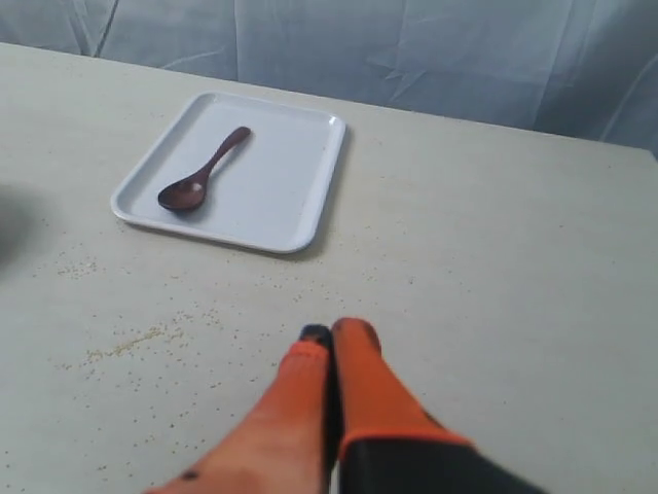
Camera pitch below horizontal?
44°

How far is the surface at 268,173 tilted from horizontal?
1°

